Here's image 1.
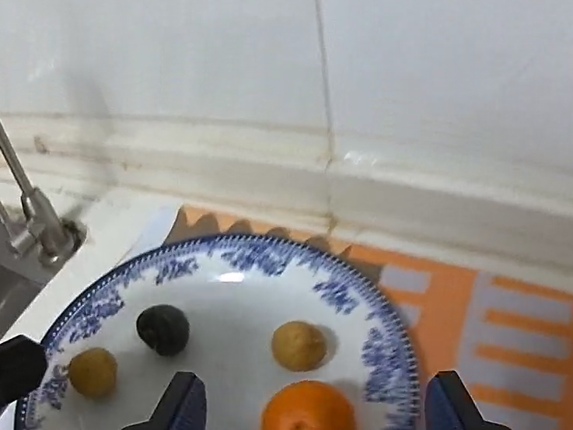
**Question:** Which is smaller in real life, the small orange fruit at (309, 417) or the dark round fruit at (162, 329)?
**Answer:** The dark round fruit

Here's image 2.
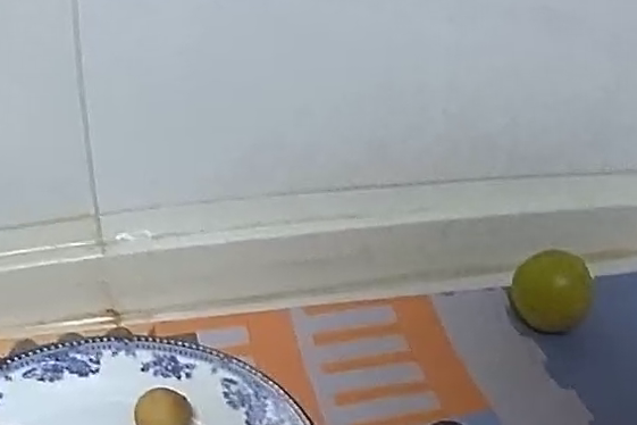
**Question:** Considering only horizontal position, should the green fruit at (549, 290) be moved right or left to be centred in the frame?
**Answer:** Left

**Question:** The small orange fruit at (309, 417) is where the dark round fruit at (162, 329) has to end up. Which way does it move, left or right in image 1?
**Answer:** Right

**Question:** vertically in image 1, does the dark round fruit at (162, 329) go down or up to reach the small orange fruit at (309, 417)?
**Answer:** Down

